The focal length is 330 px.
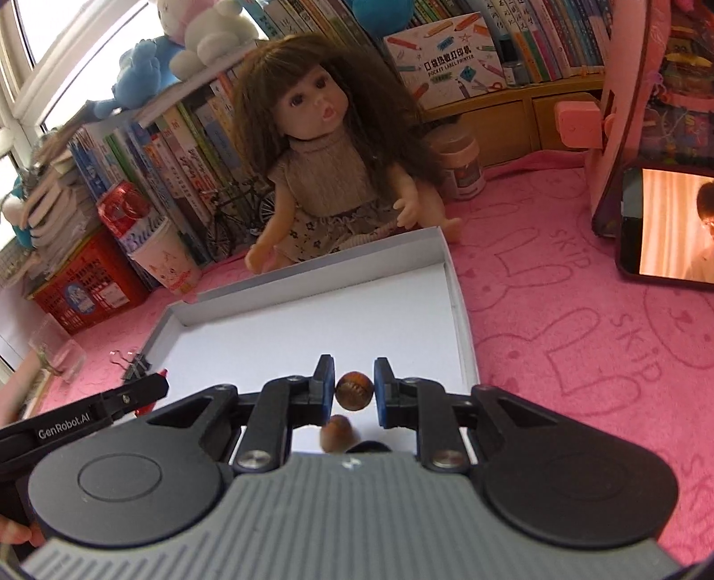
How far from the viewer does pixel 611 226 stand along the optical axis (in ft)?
0.618

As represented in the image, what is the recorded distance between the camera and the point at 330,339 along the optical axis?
247mm

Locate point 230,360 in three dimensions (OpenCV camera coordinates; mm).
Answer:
(-108, 66, 273)

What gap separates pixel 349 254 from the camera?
27.3 cm

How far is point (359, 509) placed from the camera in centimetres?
4.4

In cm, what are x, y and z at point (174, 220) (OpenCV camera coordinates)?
(-26.9, -9.6, 44.2)

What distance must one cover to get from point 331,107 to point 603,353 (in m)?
0.275

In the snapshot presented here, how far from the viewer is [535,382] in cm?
15.9

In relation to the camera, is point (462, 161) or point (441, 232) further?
point (462, 161)

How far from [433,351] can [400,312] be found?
4.7cm

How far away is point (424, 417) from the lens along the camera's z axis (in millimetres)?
74

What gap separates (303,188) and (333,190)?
3.3 centimetres

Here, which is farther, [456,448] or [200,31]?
[200,31]

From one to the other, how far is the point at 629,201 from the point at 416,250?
169 mm

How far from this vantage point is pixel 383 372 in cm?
11.5

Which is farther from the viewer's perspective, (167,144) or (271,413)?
(167,144)

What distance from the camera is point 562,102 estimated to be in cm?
20.6

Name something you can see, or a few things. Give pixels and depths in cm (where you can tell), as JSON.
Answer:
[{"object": "window", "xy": [50, 36]}, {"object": "brown nut", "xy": [353, 389], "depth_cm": 12.6}]
